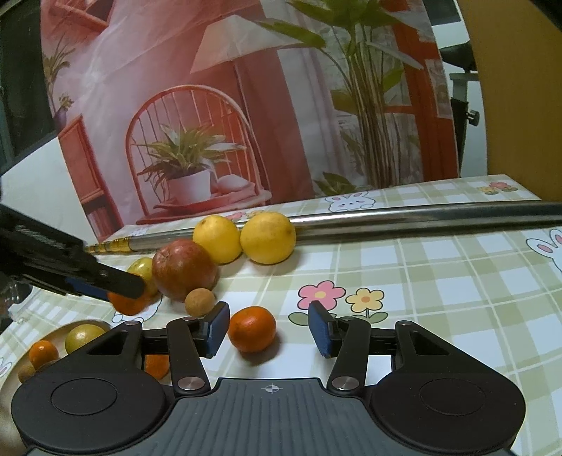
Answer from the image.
**Depth comparison between the point at (x=276, y=336) and the point at (x=240, y=58): which is farther?**
The point at (x=240, y=58)

**How do the point at (x=465, y=119) and the yellow-green fruit at (x=83, y=337) compare, which is closer to the camera?**
The yellow-green fruit at (x=83, y=337)

**What is the true 3D distance from the yellow-green fruit at (x=83, y=337) to the point at (x=465, y=119)?**
41.0 inches

**Does the point at (x=168, y=31) or the loose tangerine at (x=251, y=333) sit farther from the camera?**
The point at (x=168, y=31)

**Does the point at (x=142, y=221) or the point at (x=301, y=123) sit farther from the camera?**
The point at (x=142, y=221)

**If you measured straight from the loose tangerine at (x=251, y=333) to the point at (x=301, y=123) with a ruler, what would you get?**
21.2 inches

**Depth of the point at (x=454, y=185) from the viewer?**
13.7 inches

